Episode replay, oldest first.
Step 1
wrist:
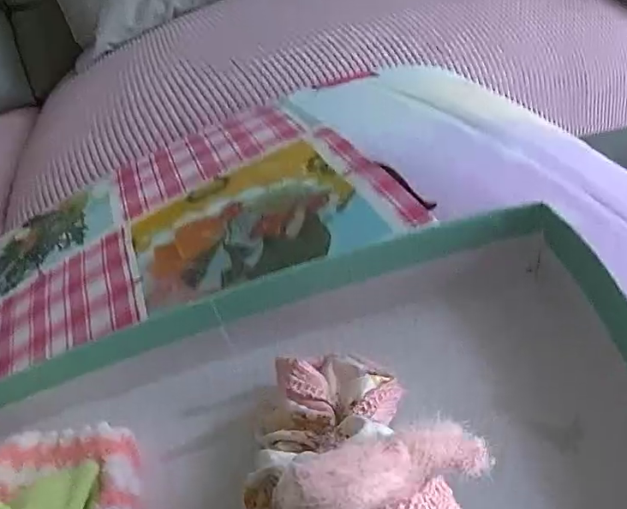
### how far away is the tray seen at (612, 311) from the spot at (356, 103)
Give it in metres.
It comes to 0.242 metres.

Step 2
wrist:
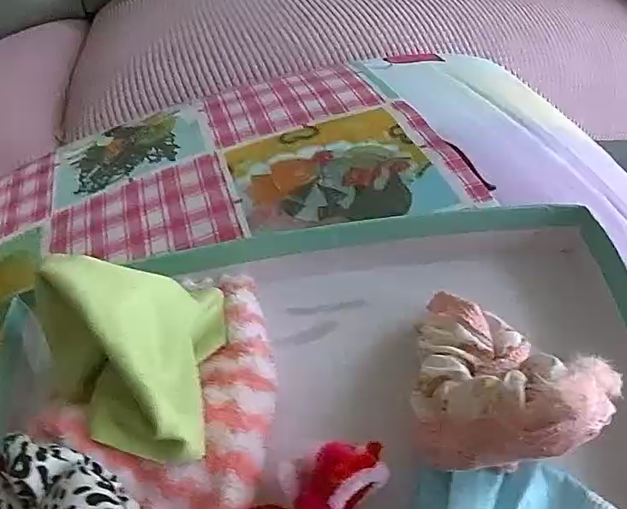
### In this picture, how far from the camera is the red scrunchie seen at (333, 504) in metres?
Estimated at 0.158 metres.

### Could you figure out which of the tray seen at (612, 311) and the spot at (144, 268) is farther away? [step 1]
The spot at (144, 268) is more distant.

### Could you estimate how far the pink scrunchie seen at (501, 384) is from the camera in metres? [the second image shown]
0.152 metres or so.

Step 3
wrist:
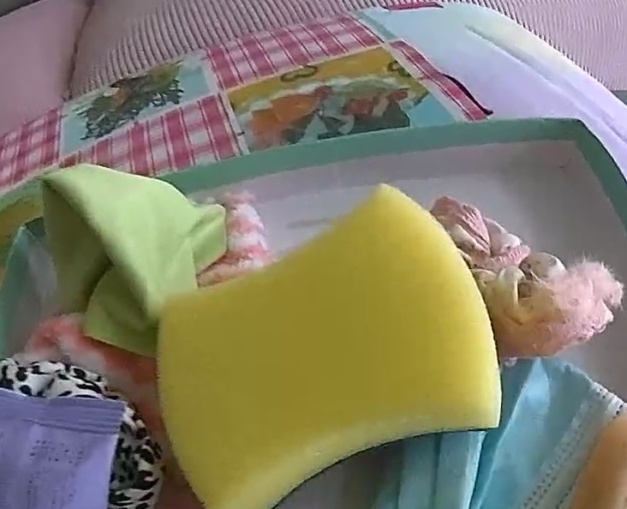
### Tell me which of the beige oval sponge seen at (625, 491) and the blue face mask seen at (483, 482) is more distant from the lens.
Farther: the blue face mask

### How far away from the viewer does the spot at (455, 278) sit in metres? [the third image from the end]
Its depth is about 0.185 metres.

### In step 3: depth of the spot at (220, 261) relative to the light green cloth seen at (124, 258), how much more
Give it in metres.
0.044 metres farther.

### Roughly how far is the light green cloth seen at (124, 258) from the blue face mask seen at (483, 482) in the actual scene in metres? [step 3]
It's about 0.142 metres.

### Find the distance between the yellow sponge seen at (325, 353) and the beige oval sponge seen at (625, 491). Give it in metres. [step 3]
Approximately 0.096 metres.

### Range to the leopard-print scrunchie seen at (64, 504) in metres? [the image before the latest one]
I'd estimate 0.139 metres.

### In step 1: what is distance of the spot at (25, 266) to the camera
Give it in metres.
I'd say 0.314 metres.

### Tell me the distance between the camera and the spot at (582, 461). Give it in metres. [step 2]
The depth is 0.176 metres.

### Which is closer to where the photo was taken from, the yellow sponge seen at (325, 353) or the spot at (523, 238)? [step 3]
I'd say the yellow sponge seen at (325, 353).

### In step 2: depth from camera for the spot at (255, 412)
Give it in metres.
0.191 metres, roughly.

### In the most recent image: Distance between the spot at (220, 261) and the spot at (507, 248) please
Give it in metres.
Looks like 0.117 metres.

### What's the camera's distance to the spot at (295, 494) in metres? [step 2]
Somewhere near 0.165 metres.

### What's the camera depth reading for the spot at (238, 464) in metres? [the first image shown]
The camera is 0.161 metres from the spot at (238, 464).

